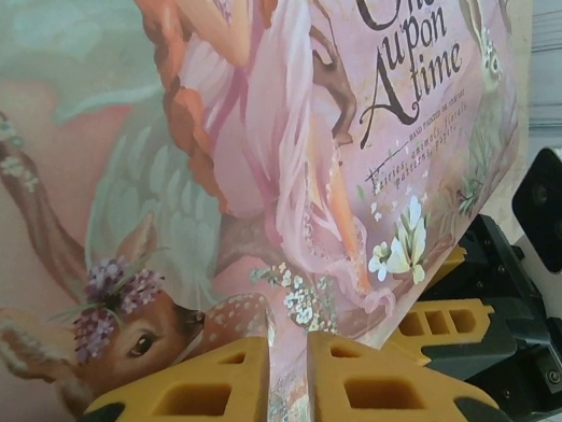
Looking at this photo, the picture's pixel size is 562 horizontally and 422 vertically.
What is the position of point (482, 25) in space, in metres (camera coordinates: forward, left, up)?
(0.167, -0.082, 0.076)

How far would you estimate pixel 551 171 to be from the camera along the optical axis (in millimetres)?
169

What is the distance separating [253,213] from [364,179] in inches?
1.74

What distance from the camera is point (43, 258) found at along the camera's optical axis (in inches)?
2.65

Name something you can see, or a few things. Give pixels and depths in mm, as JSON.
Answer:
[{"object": "tin", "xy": [296, 136], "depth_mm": 106}]

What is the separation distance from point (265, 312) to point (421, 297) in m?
0.135

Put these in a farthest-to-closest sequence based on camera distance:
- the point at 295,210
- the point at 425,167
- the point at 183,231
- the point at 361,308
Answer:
the point at 425,167, the point at 361,308, the point at 295,210, the point at 183,231

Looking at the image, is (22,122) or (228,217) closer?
(22,122)

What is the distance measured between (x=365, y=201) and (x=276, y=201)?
0.123ft

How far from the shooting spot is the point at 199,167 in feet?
0.287

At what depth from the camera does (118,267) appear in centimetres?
7.7

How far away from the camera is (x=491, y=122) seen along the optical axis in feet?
0.617

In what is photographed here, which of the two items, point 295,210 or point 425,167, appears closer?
point 295,210

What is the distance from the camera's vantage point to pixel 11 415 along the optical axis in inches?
2.58

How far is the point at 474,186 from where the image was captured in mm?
181

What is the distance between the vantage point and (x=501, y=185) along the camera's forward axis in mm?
480

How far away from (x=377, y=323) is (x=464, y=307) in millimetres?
64

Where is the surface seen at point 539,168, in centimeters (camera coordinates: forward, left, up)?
(17.6, -11.0, 1.8)
